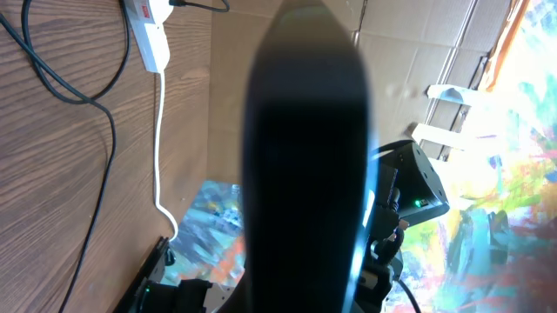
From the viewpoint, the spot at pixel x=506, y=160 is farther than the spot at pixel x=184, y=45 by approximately 0.33 metres.
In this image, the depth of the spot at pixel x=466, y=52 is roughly 0.86 metres.
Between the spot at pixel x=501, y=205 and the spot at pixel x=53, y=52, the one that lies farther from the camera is the spot at pixel x=501, y=205.
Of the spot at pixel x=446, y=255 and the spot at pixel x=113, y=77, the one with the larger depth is the spot at pixel x=446, y=255.
